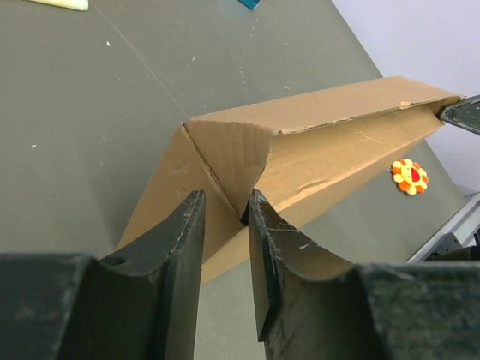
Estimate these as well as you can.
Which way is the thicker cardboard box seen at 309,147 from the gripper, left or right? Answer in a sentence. The answer is right.
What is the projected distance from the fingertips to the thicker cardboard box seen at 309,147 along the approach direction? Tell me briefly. Approximately 48 mm.
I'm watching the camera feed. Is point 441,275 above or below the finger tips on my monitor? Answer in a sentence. Point 441,275 appears below the finger tips in the photo.
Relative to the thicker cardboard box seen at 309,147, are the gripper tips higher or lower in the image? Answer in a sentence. The gripper tips are lower in the image.
